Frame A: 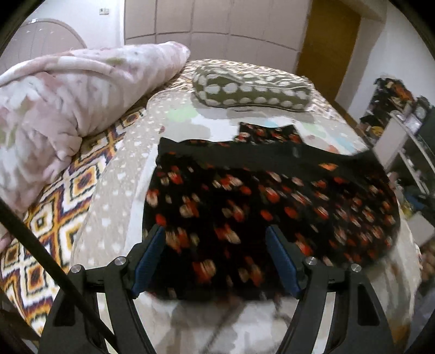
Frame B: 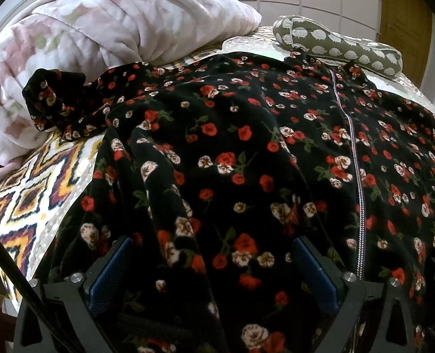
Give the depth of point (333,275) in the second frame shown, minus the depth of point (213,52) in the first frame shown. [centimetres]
-145.0 cm
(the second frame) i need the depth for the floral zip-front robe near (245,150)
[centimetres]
13.7 cm
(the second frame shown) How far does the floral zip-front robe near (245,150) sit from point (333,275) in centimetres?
10.2 cm
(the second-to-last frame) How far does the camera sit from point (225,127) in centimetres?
41.5 cm
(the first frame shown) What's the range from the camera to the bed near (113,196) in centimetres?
25.3 cm
